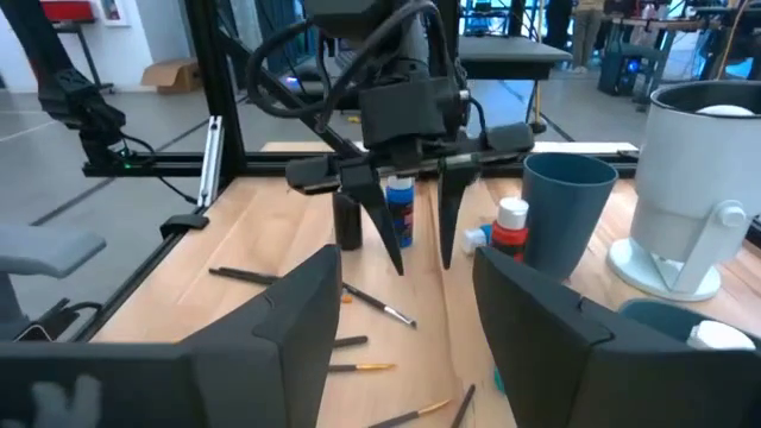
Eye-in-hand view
To get the cup located at (564, 196) farther from the gripper, should someone slide it left or right in the camera image?
A: right
B: left
Answer:
A: right
Which gripper side, right or left, should face the small bottle located at (508, 230) for a sideways push, as the camera sees it?
A: right
B: left
Answer:
A: right
